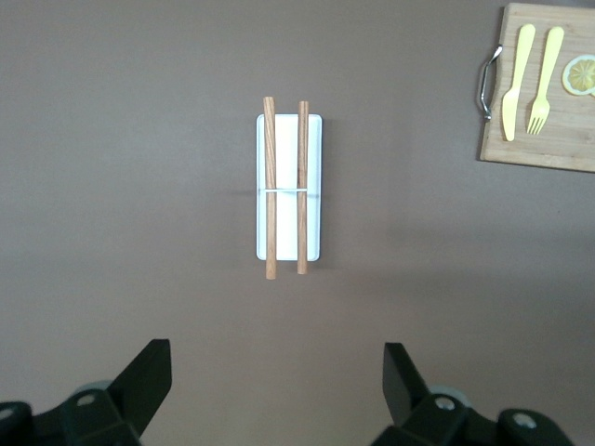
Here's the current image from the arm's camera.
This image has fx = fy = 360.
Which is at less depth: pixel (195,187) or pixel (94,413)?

Pixel (94,413)

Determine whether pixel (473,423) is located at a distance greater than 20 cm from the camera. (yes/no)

No

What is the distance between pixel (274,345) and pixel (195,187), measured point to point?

~30.7 cm

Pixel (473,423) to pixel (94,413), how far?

~11.1 cm

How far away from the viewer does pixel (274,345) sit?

~63.6 cm

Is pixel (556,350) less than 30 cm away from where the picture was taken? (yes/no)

No

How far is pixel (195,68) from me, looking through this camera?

~58.7 cm

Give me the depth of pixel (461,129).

~58.4 cm

